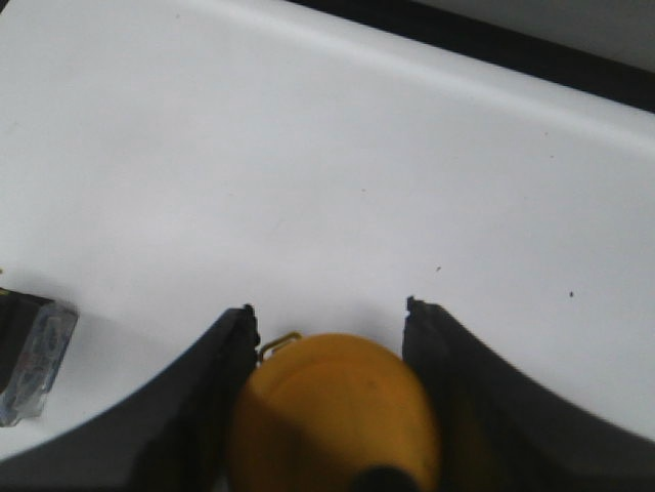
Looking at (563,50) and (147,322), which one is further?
(563,50)

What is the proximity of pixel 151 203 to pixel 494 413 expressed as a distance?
0.141 metres

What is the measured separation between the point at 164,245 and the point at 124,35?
91mm

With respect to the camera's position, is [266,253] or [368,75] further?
[368,75]

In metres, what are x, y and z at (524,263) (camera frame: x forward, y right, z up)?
(0.173, 0.067, -0.014)

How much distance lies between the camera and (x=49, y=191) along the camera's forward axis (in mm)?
181

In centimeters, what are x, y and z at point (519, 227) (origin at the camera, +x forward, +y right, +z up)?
(17.8, 6.7, -0.1)

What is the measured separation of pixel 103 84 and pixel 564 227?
0.179 meters

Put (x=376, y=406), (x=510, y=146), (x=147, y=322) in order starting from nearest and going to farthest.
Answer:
(x=376, y=406)
(x=147, y=322)
(x=510, y=146)

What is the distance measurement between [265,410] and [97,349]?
0.319ft

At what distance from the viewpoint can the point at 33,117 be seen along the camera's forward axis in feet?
0.627

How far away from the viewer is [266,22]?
0.205 metres

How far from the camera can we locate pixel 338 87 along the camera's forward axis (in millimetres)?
196

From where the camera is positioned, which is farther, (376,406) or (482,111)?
(482,111)

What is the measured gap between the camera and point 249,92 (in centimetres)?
19.5

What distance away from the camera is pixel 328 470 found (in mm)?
82

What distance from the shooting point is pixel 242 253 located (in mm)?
174

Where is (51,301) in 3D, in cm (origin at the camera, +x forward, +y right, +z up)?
(15.2, -8.3, -2.4)

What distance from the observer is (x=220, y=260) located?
0.569 feet

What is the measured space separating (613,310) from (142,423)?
15.5 cm

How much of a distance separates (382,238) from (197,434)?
108mm

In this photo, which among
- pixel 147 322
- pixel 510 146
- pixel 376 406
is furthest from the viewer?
pixel 510 146

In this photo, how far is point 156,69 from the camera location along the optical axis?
19.8 cm
